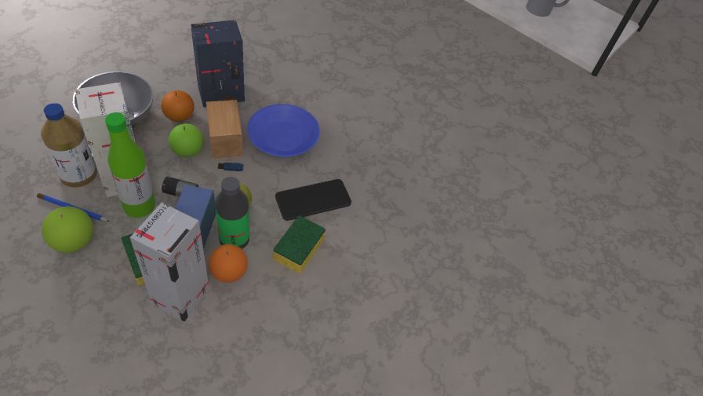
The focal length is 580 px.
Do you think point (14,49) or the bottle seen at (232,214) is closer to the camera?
the bottle seen at (232,214)
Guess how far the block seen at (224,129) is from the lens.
1169mm
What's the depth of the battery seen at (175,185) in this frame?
1116mm
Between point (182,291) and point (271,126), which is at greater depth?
point (271,126)
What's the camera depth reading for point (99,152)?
1024mm
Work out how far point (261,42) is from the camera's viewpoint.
1451mm
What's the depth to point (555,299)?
1099mm
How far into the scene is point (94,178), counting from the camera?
1142mm
